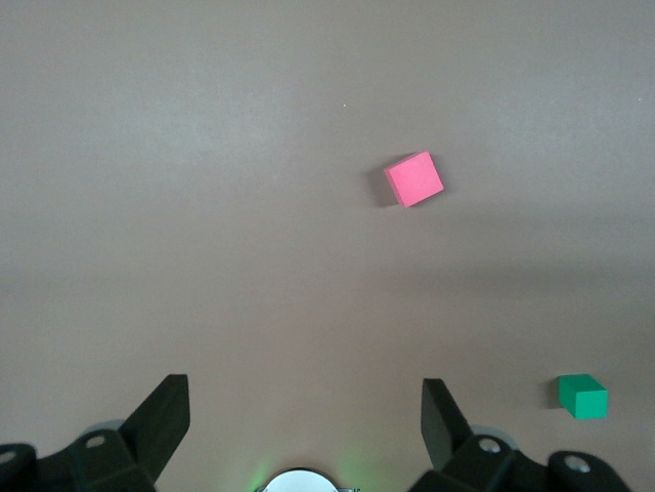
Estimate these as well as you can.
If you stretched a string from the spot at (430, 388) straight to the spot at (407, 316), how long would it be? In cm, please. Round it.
Estimated: 52 centimeters.
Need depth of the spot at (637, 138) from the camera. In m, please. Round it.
0.59 meters from the camera.
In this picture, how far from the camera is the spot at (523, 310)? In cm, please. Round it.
It's about 65 centimeters away.
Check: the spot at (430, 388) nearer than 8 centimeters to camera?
No
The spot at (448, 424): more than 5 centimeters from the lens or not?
Yes
